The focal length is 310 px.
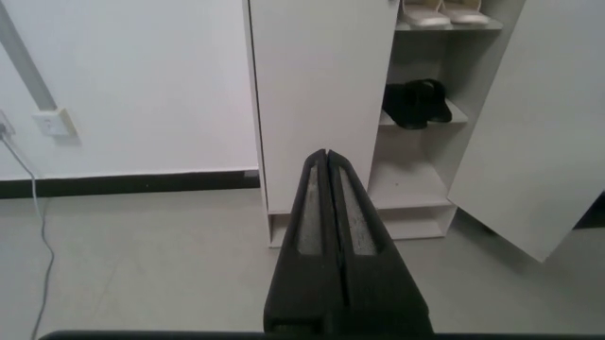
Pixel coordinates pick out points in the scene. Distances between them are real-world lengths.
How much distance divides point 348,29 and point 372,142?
23.8cm

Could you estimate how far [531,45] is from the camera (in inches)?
21.43

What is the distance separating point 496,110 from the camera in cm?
62.9

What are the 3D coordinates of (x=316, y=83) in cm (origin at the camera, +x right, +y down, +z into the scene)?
(2.9, -16.6, 56.6)

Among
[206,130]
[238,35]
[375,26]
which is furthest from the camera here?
[206,130]

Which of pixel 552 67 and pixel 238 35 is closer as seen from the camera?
pixel 552 67

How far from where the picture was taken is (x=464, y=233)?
908mm

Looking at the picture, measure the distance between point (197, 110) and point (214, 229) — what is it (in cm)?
34.2

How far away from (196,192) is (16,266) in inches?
19.12

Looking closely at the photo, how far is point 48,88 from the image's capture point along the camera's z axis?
79.9 cm

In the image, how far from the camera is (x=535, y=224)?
635 mm

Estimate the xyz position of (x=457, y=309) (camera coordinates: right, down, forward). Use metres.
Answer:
(0.375, 0.323, 0.740)

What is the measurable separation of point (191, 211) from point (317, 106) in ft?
1.872

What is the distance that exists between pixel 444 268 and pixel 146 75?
931 millimetres

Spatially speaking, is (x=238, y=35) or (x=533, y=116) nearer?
(x=533, y=116)

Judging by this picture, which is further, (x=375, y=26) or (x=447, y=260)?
(x=447, y=260)

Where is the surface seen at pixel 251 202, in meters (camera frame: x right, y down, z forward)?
(-0.154, 0.089, 0.986)

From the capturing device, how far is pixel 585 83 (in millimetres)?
498

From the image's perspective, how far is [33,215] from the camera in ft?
3.099

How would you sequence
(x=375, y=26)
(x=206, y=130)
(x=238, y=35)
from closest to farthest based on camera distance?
(x=375, y=26), (x=238, y=35), (x=206, y=130)

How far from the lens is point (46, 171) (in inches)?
37.13

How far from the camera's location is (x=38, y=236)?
88.9 cm

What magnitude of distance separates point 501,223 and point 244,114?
2.303 feet
